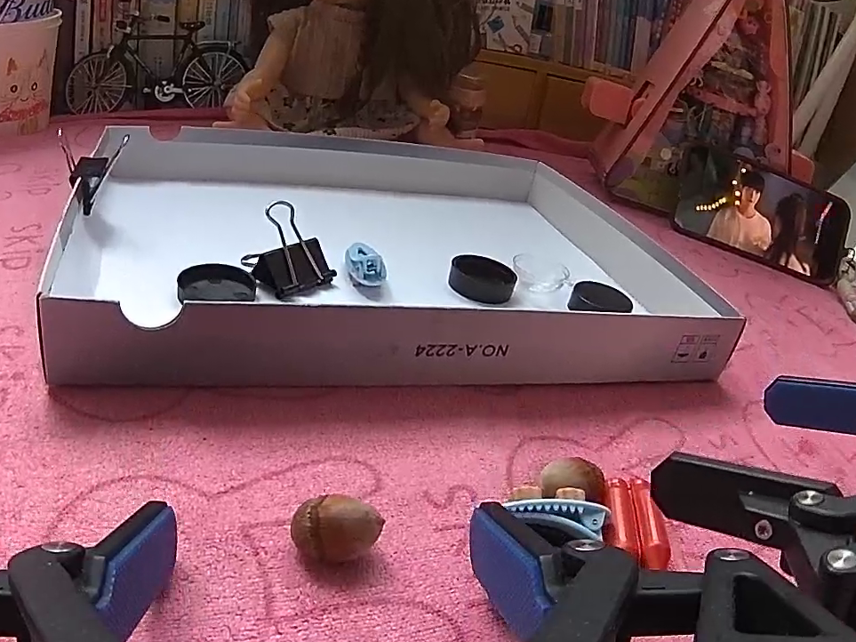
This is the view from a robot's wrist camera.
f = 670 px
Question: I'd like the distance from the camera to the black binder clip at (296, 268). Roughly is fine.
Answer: 0.29 m

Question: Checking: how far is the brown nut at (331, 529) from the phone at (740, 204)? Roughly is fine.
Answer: 0.48 m

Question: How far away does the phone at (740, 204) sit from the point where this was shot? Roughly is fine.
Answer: 0.46 m

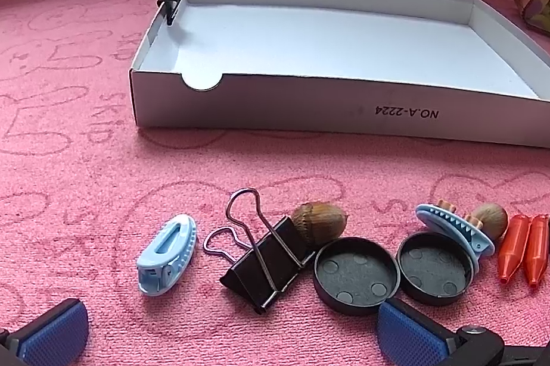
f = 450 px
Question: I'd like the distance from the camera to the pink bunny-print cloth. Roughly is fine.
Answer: 0.21 m

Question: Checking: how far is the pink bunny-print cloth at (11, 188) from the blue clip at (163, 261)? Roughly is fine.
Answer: 0.11 m

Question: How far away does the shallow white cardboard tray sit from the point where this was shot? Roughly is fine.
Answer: 0.32 m

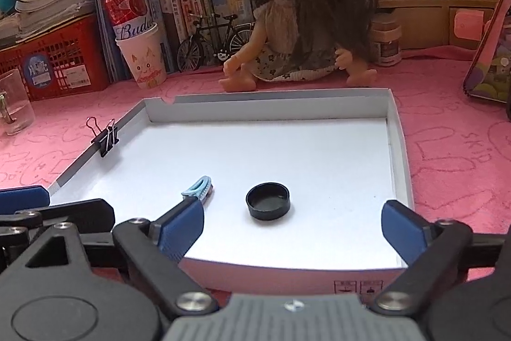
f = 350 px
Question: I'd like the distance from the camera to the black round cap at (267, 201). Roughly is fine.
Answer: 0.26 m

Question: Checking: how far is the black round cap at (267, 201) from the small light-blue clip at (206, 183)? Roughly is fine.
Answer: 0.06 m

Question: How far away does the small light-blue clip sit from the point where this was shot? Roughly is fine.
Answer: 0.28 m

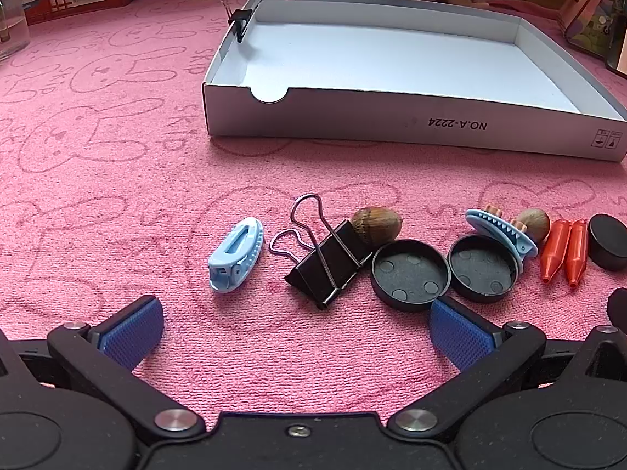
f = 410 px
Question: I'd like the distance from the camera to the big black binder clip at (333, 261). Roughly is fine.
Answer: 0.16 m

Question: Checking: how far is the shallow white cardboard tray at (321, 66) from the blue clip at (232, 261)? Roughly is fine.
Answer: 0.21 m

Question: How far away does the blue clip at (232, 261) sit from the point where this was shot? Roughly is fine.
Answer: 0.15 m

